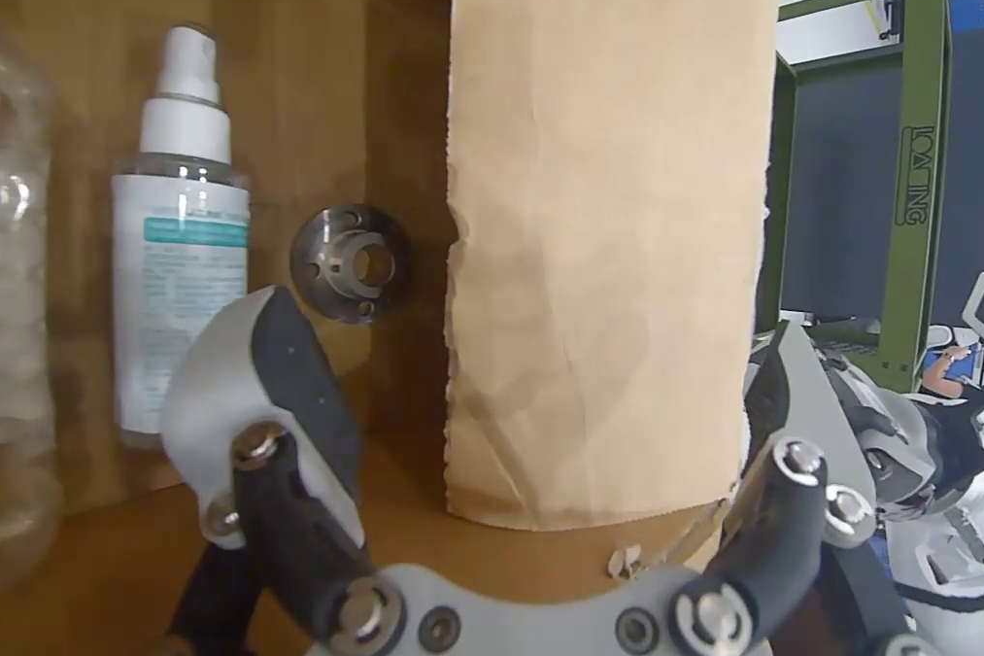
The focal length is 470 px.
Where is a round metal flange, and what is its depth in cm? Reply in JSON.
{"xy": [349, 257], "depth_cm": 20.3}
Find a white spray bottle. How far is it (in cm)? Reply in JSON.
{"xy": [181, 203], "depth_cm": 14.2}
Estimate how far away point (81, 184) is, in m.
0.149
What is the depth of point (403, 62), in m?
0.228
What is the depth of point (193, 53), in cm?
14.5
